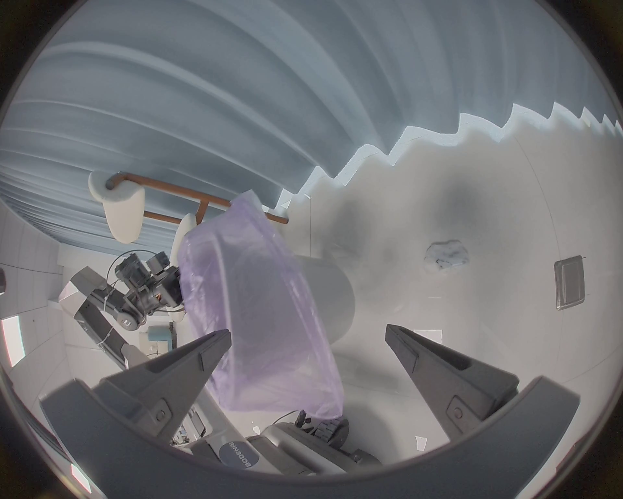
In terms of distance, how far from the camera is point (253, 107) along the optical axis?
1.051ft

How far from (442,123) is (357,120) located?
0.257 meters

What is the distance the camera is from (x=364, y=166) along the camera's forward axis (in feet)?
1.872

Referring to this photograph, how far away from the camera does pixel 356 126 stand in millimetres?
436

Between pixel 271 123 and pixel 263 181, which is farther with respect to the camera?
pixel 263 181

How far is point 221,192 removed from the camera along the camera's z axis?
69.1cm

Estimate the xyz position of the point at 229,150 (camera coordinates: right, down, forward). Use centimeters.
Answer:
(-26.8, -32.6, 47.2)

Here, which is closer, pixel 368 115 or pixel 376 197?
pixel 368 115

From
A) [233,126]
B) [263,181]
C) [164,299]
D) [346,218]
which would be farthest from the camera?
[263,181]

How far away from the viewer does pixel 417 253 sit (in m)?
0.416

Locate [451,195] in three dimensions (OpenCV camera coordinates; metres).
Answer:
(0.391, -0.152, 0.369)

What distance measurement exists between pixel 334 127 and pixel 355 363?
2.472ft

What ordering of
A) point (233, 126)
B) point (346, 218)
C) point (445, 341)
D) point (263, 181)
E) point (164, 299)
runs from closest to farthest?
point (164, 299) < point (445, 341) < point (233, 126) < point (346, 218) < point (263, 181)

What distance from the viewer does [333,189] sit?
652 millimetres

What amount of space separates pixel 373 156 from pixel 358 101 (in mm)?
267

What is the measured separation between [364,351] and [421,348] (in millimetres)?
490

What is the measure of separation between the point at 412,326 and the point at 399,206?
349 mm

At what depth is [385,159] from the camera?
51.5cm

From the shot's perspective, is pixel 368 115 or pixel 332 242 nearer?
pixel 368 115

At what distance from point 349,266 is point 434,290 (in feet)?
0.881

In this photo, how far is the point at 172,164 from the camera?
47.5cm

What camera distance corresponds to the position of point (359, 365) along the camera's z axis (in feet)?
1.484

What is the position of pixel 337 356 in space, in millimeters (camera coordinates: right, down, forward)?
(92, 363, 510)
